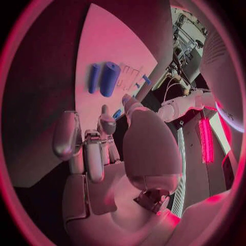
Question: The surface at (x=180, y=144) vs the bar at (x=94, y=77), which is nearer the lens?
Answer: The bar at (x=94, y=77) is nearer.

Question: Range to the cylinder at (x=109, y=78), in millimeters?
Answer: Depth: 123 millimeters.

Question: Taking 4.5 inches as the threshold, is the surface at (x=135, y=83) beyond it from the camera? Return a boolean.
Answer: True

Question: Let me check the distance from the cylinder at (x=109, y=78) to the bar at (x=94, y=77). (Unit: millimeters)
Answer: Just about 29 millimeters.

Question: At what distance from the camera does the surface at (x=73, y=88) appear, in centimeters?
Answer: That's 10.6 centimeters.

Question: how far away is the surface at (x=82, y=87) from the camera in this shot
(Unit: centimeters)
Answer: About 12.0 centimeters from the camera.

